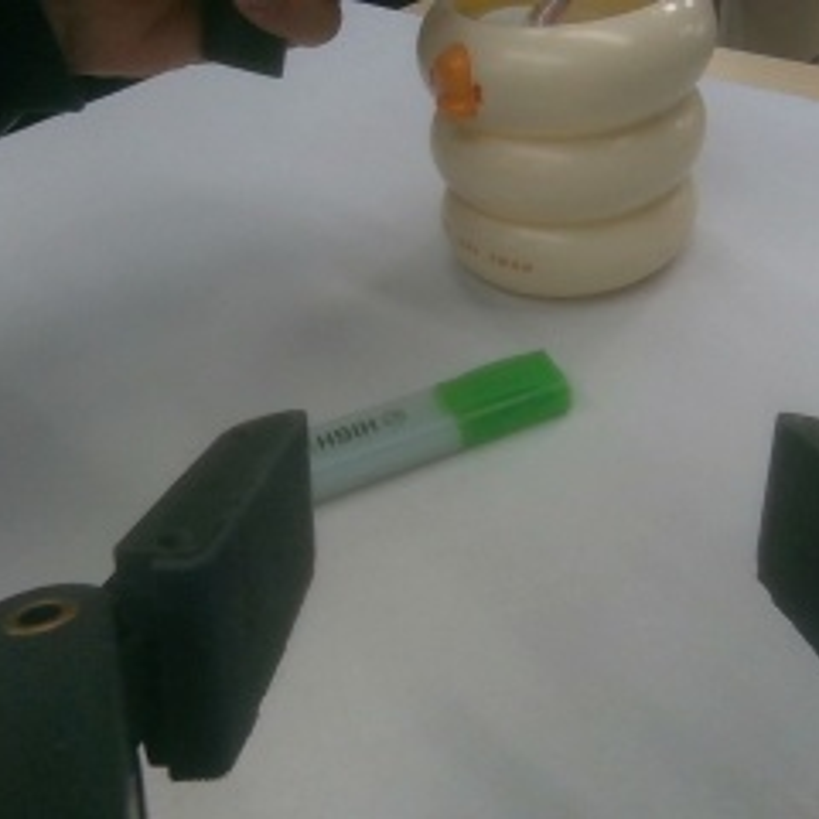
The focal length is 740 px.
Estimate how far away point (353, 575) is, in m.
0.210
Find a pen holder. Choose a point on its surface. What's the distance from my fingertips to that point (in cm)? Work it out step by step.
Where the fingertips would meet: pixel (528, 452), depth ≈ 11.2 cm
Pen holder: pixel (568, 127), depth ≈ 23.7 cm
Forward = object depth - fingertip depth = 23.7 - 11.2 = 12.5 cm
Right of the fingertips ≈ 2.3 cm
Down from the fingertips ≈ -9.6 cm
Distance = sqrt(forward^2 + right^2 + down^2) = sqrt(12.5^2 + 2.3^2 + (-9.6)^2) = 15.9 cm
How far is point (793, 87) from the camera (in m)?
0.454
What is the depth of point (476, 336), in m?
0.279
